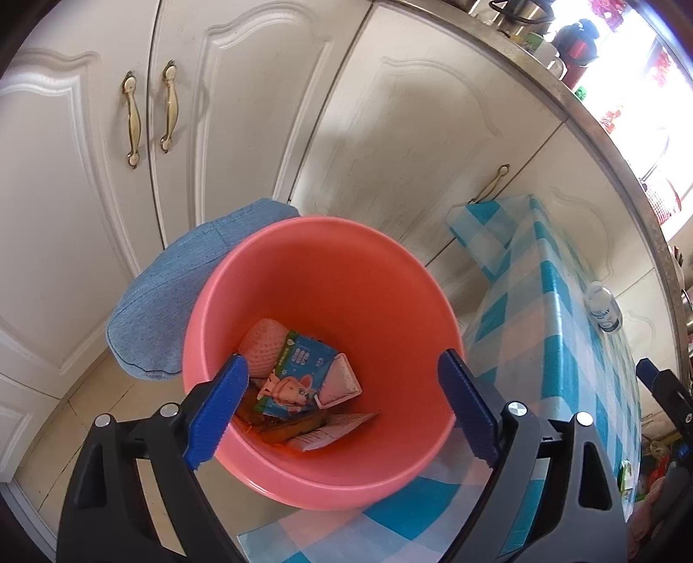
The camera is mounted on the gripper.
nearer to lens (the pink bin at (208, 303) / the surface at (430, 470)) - the pink bin at (208, 303)
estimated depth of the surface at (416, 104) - 41.7 centimetres
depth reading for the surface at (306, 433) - 27.1 centimetres
